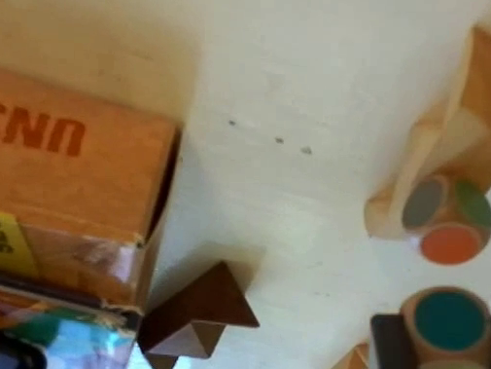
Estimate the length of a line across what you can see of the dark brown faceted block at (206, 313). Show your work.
True size ≈ 4.8 cm
Edges: (143, 354), (243, 290)
Apparent size = √((243 − 143)² + (354 − 290)²) = 119 px
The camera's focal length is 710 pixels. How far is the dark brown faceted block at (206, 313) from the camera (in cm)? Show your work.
Depth = focal length × true size ÷ apparent size = 710 × 4.8 ÷ 119 = 28.6 cm
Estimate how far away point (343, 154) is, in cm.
22.6
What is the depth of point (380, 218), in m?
0.222
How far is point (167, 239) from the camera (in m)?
0.262
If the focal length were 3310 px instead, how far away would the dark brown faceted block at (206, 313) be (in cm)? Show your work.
Depth = focal length × true size ÷ apparent size = 3310 × 4.8 ÷ 119 = 133.5 cm
